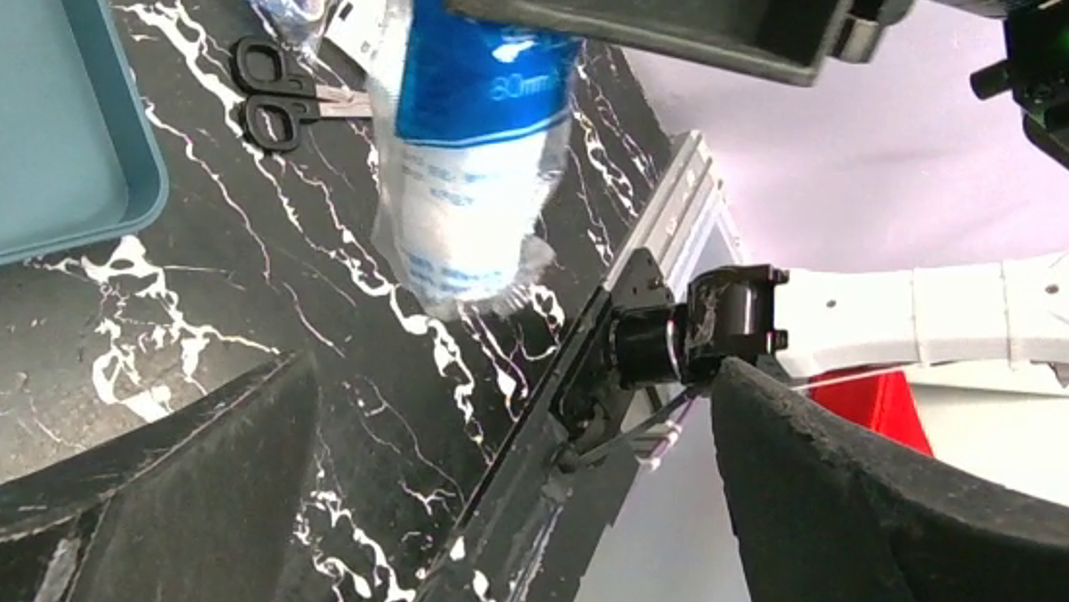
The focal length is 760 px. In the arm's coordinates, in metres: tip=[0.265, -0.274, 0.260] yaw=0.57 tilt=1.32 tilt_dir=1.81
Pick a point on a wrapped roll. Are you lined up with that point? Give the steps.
Wrapped roll: at (466, 133)
Where the gripper would land if lowered straight down: (32, 428)
Gap right in the image ≈ -0.017 m (measured parallel to the ground, though from here the point appears right of the landing spot)
Gap up in the image ≈ 0.043 m
Image right, in the arm's axes = (cos(yaw), sin(yaw)) = (cos(0.57), sin(0.57)) = (0.842, 0.540)
Image up, in the arm's axes = (-sin(yaw), cos(yaw)) = (-0.540, 0.842)
Move = gap right × image right + gap up × image up = -0.017 × (0.842, 0.540) + 0.043 × (-0.540, 0.842) = (-0.038, 0.027) m
Goal = tip + move = (0.265, -0.274) + (-0.038, 0.027) = (0.227, -0.247) m
Length of the move = √((-0.038)² + 0.027²) = 0.047 m
Lined up (within 0.02 m)? 0.047 ≥ 0.02, so no
